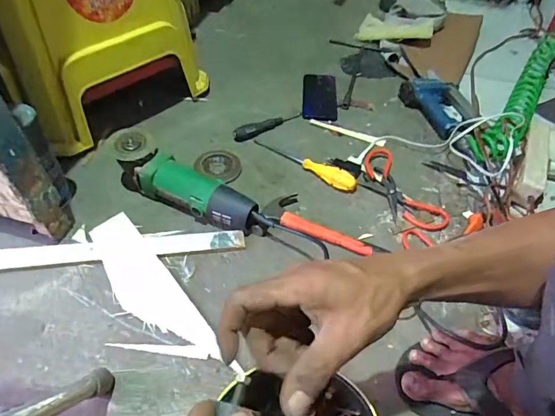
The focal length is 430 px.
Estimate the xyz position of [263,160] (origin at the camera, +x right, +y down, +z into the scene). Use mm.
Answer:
(-25, -90, 817)

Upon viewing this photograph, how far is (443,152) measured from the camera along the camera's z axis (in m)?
0.861

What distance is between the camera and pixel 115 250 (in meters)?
0.661

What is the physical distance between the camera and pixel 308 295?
29.3 cm

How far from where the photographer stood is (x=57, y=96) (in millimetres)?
724

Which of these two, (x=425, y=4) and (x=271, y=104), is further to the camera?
(x=425, y=4)

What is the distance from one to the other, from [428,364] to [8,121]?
60.5cm

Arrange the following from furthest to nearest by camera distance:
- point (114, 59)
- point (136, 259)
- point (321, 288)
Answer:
point (114, 59) → point (136, 259) → point (321, 288)

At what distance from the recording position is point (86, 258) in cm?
65.3

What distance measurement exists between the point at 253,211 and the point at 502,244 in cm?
41.0

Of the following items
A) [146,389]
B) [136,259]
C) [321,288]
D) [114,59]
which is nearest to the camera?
[321,288]

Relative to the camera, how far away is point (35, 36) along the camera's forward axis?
2.136 ft

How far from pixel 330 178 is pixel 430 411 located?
1.338 ft

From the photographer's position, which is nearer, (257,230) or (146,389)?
(146,389)

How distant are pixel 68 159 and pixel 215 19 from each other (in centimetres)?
59.5

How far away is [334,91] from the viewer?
3.274ft

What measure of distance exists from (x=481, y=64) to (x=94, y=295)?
1.062 meters

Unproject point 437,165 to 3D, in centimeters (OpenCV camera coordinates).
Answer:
(31.7, -8.3, 83.6)

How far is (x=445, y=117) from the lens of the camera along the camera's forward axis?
36.99 inches

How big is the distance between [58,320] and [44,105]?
348mm

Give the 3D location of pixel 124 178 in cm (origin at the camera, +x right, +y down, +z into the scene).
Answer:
(-26.8, -5.3, 77.9)

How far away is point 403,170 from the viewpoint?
821mm
